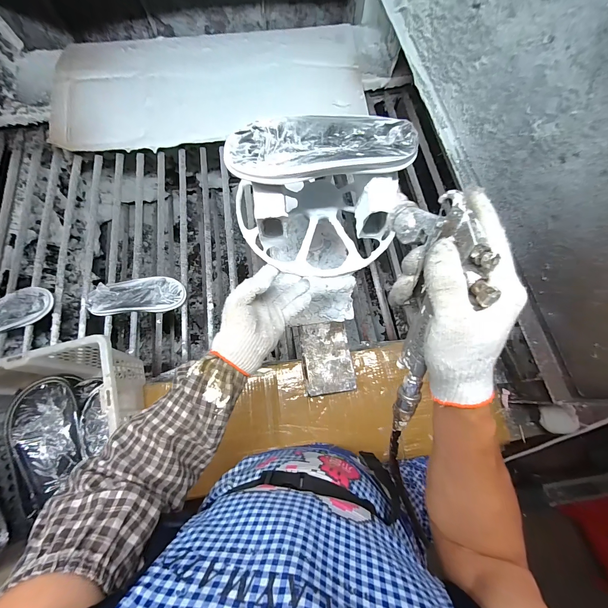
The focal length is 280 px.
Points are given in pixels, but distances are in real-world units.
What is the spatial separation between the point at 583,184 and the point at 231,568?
2.072 feet

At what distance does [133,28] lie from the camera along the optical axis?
48.98 inches

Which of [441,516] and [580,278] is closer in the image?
[441,516]

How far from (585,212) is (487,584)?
0.491 m

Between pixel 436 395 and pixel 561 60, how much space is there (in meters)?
0.562

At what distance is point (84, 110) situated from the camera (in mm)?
865

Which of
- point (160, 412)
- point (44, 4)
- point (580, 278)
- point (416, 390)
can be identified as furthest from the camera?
point (44, 4)

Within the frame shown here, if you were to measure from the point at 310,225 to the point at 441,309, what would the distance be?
30.4 cm

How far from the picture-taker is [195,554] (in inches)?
8.44

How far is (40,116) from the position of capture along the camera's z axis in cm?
88.0

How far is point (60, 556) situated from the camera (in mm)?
215

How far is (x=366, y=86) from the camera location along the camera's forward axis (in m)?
0.941

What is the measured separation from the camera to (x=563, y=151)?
0.436m

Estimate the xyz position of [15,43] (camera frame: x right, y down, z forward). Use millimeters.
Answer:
(-962, -869, 922)

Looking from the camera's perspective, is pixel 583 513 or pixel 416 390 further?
pixel 583 513

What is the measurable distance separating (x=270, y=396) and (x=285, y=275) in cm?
30.9

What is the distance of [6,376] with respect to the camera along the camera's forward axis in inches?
20.44

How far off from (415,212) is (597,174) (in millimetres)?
352

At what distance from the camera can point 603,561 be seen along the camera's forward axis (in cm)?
104.7

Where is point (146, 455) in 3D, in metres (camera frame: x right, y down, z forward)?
(-0.183, 0.176, 0.321)

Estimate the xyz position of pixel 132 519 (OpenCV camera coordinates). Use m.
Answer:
(-0.161, 0.202, 0.260)

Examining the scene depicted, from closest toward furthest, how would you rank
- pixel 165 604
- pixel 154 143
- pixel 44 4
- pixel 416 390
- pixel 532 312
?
1. pixel 165 604
2. pixel 416 390
3. pixel 532 312
4. pixel 154 143
5. pixel 44 4

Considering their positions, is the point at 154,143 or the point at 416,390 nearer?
the point at 416,390
